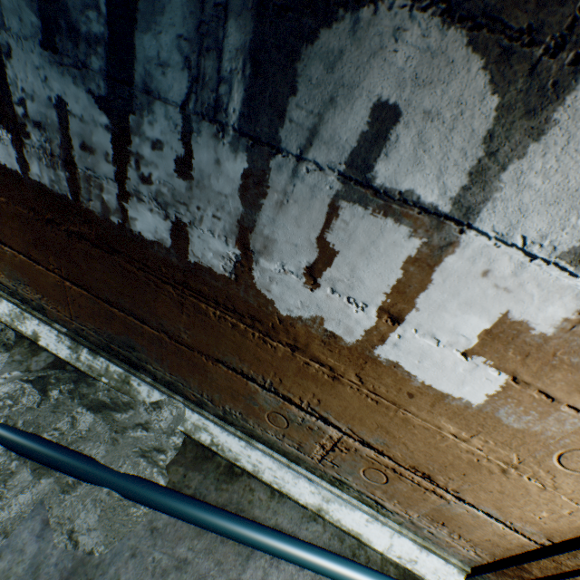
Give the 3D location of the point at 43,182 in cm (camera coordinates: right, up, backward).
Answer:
(-102, 44, -119)

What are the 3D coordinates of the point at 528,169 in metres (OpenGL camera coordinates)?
(0.50, 0.25, -0.61)

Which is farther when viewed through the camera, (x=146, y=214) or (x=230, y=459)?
(x=230, y=459)

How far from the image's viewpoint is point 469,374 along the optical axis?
90 cm

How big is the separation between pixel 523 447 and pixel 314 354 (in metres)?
0.75

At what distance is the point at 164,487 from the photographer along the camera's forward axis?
139cm

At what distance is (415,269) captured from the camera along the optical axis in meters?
0.80

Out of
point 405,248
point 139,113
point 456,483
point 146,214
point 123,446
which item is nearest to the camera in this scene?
point 405,248

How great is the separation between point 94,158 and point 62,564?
5.22 ft

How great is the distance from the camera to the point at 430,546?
144cm

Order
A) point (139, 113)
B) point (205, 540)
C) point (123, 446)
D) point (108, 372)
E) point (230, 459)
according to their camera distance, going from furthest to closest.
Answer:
point (108, 372)
point (230, 459)
point (123, 446)
point (205, 540)
point (139, 113)

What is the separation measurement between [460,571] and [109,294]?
220cm

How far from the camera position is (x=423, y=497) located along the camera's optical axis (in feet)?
4.23

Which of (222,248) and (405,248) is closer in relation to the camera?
(405,248)

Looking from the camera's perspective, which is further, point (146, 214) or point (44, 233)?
point (44, 233)

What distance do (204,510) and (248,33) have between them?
1791 millimetres

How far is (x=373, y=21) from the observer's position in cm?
59

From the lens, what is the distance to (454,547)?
1.39 meters

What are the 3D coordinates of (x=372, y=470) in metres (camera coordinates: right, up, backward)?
(0.38, -0.83, -1.33)

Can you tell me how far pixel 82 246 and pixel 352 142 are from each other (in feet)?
4.11

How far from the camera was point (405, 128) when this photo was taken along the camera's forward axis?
0.66 m

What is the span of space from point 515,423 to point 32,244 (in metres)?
2.18

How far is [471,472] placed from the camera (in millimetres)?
1104
